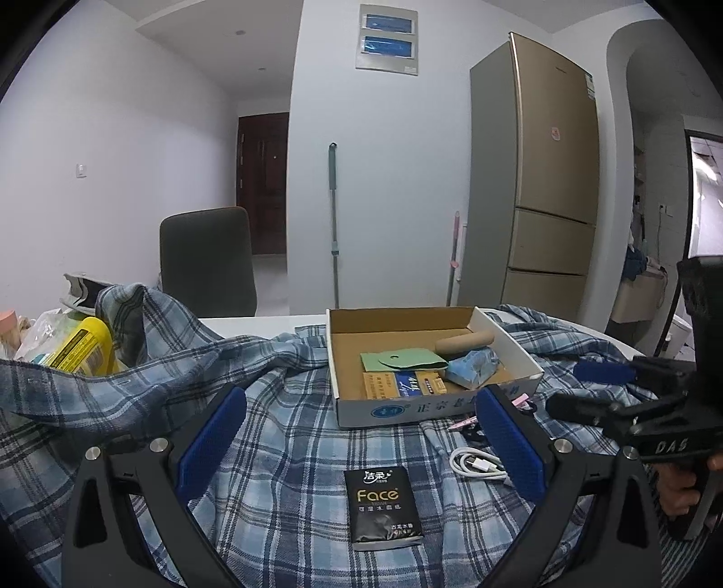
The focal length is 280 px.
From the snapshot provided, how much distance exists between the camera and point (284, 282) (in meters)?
3.022

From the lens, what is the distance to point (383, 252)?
1441mm

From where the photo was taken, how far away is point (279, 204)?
3666mm

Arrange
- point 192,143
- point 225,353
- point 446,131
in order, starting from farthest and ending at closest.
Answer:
point 192,143 > point 446,131 > point 225,353

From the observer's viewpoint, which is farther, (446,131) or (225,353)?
(446,131)

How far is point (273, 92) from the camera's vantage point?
2.892 metres

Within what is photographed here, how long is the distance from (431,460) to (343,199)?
1300 mm

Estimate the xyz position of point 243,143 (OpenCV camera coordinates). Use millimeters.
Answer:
(-1717, -2360, 3290)

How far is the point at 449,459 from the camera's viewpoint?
20.6 centimetres

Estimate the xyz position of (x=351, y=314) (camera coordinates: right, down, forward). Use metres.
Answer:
(-0.013, 0.014, 0.400)

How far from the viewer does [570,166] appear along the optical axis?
820 millimetres

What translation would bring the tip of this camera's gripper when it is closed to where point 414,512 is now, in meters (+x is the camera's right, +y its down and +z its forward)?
(0.036, 0.106, 0.018)

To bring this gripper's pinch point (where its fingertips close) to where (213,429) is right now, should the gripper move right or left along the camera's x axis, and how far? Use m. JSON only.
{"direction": "left", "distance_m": 0.050}

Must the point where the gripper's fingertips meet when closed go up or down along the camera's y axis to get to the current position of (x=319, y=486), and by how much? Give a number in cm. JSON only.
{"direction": "down", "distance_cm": 11.0}

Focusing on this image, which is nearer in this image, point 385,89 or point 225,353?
point 225,353

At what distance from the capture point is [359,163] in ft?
4.119

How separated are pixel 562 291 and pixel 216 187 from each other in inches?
141.15

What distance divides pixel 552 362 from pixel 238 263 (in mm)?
1032

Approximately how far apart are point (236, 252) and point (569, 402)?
3.465 feet

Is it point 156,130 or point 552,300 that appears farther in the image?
point 156,130

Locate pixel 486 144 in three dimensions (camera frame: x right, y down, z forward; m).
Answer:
(0.600, -0.770, 1.069)

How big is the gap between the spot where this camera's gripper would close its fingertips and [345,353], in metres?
0.236

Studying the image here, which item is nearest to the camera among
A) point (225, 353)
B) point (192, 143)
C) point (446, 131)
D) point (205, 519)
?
point (205, 519)

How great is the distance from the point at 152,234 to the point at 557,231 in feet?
8.741

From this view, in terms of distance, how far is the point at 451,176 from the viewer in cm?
130.3

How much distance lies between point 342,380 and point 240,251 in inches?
33.16

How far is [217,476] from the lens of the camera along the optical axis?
0.563ft
